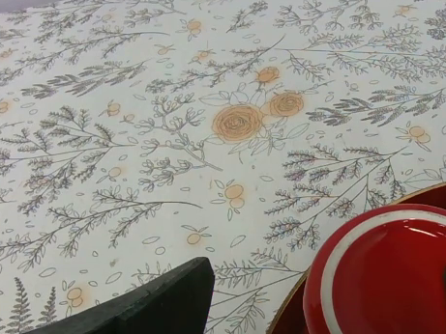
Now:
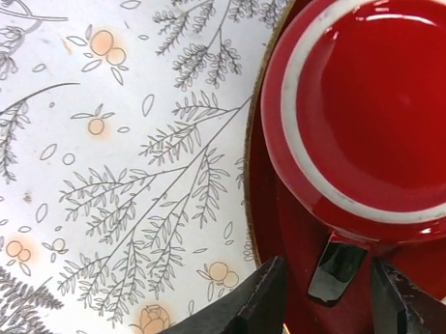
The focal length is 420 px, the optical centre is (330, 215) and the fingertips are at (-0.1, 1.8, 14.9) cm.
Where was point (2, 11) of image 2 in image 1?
[188, 151]
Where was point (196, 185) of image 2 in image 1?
[235, 313]
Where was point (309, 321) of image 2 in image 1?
out of view
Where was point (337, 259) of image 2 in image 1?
out of view
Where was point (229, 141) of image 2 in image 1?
[278, 292]
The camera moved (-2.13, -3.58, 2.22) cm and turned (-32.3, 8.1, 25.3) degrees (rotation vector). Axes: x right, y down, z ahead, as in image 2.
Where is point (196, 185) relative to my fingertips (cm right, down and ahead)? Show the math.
Match in image 1: (235, 313)
Lens distortion: small
With the camera's turn undone = (235, 313) rotated by (32.3, -8.1, -25.3) degrees = (170, 124)
Disparity in y = 124 - 185 = -61 px
Pixels from centre = 124 - 215 = -91 px
Depth = (focal length · move down - pixels from centre · move ahead) / disparity = (420 · (-3.58) - (-91) · 2.22) / (-61) = (-1503.6 - (-202.02)) / (-61) = -1301.58 / (-61) = 21.3 cm
Right of the camera = (x - centre x) · depth / focal length = (196 - 330) · 21.3 / 420 = -6.8 cm
Down from the camera = (y - centre y) · depth / focal length = (185 - 215) · 21.3 / 420 = -1.5 cm
Offset = (right, down, depth) - fingertips = (-6.8, -1.5, 21.3) - (-0.1, 1.8, 14.9) = (-6.7, -3.3, 6.4) cm
If I closed now, would that point be between the fingertips? no
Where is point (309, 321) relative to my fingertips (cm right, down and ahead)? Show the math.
Match in image 1: out of view, so can't triangulate
Estimated depth ≈ 20.2 cm
Right of the camera = (x - centre x) · depth / focal length = (309 - 330) · 20.2 / 420 = -1.0 cm
Down from the camera = (y - centre y) · depth / focal length = (321 - 215) · 20.2 / 420 = 5.1 cm
Offset = (right, down, depth) - fingertips = (-1.0, 5.1, 20.2) - (-0.1, 1.8, 14.9) = (-0.9, 3.3, 5.3) cm
If I closed now, would that point be between the fingertips? no
